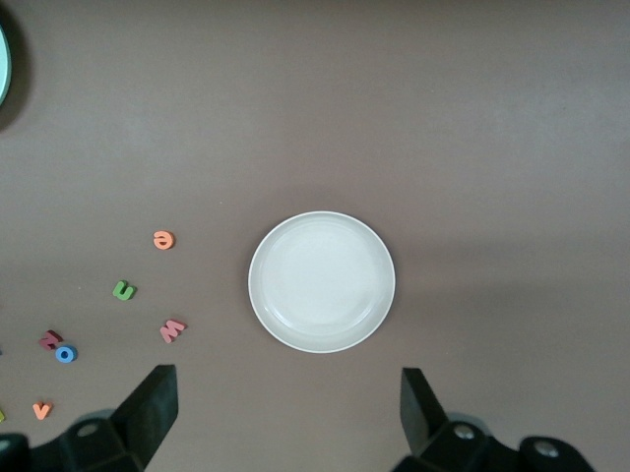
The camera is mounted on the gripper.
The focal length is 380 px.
(1) Depth to the empty beige plate, please. Give it in metres. Round it. Reply in plain English. If it isn't there, say 'None'.
Solution: It's 0.53 m away.
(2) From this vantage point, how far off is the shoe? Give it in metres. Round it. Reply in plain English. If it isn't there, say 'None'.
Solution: None
(3) camera to the point at (30,21) distance pls
Give it in metres. Round it. Reply in plain English.
Solution: The camera is 0.48 m from the point at (30,21).
